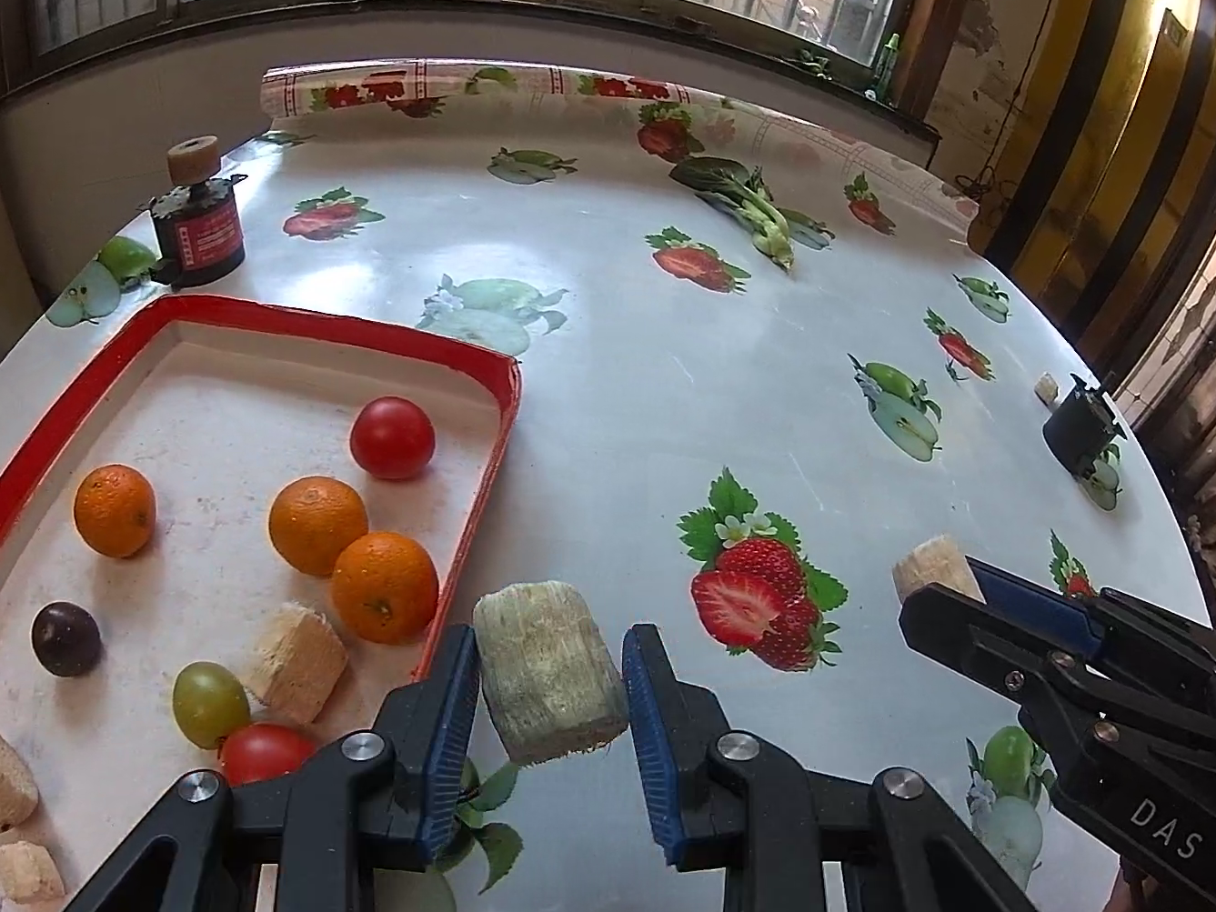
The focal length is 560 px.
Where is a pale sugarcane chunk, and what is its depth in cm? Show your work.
Position in the image: (550, 681)
Edges: (483, 693), (607, 647)
Span in the image = √((607 − 483)² + (693 − 647)²) = 132 px
Physical span ≈ 2.7 cm
Depth = focal length × physical span / span in the image = 560 × 2.7 / 132 = 11.5 cm
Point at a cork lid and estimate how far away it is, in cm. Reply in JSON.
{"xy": [195, 162], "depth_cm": 23.4}
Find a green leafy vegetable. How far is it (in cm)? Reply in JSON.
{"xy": [744, 203], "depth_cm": 43.2}
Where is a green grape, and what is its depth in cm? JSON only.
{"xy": [210, 701], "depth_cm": 13.6}
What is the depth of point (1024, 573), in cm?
24.2
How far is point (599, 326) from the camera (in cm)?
30.2
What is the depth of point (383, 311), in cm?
28.7
